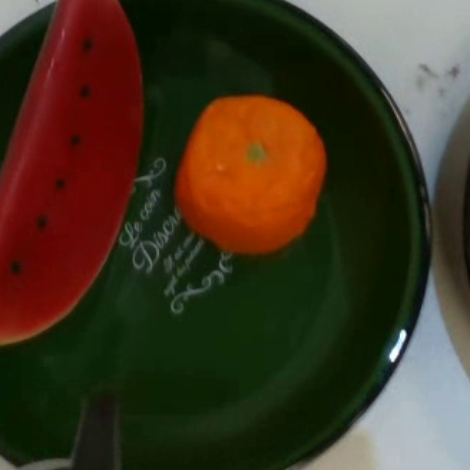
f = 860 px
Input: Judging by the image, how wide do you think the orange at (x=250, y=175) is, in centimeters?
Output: About 5.7 cm.
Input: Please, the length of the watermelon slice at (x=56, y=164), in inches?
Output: My estimate is 5.5 in.
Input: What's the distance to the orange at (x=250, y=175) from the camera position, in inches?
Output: Estimated at 13.2 in.
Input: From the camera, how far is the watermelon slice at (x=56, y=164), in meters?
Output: Estimated at 0.338 m.
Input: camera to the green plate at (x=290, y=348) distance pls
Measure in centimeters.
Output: About 36.9 cm from the camera.
